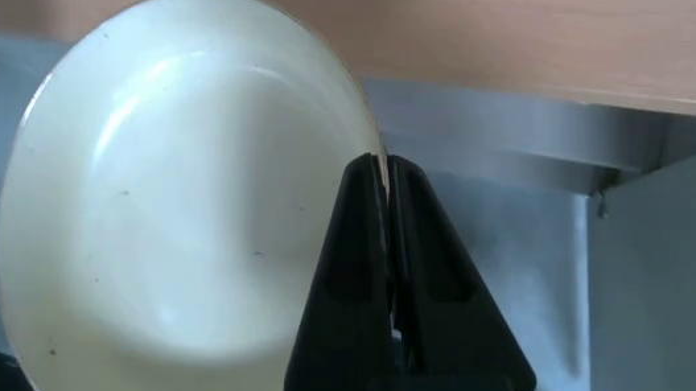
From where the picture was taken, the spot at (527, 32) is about 19 cm away.
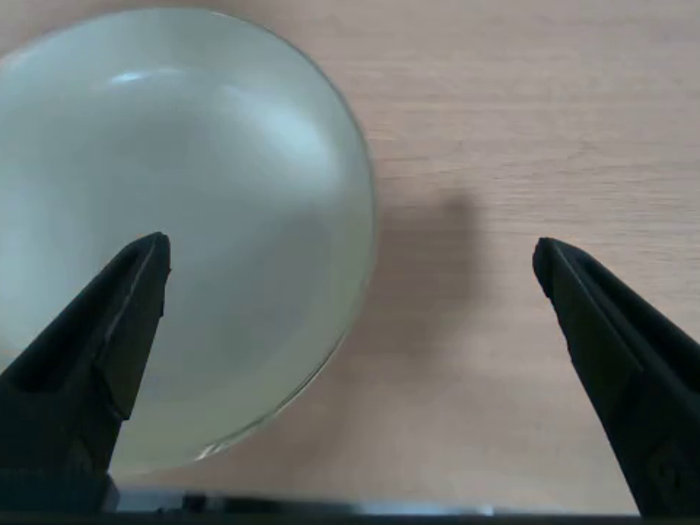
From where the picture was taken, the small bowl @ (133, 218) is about 15 cm away.
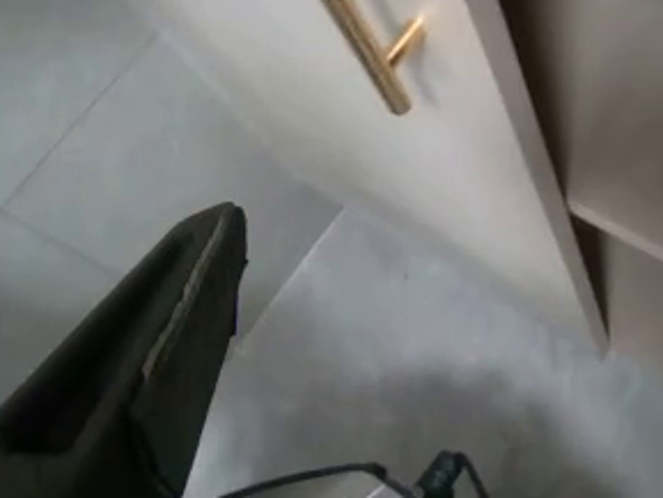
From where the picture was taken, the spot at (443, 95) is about 37 cm away.
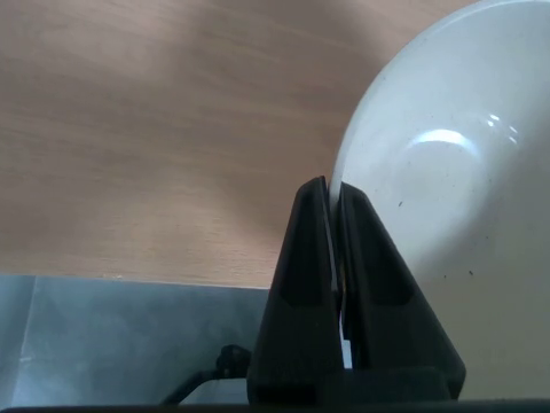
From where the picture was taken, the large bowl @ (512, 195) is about 16 cm away.
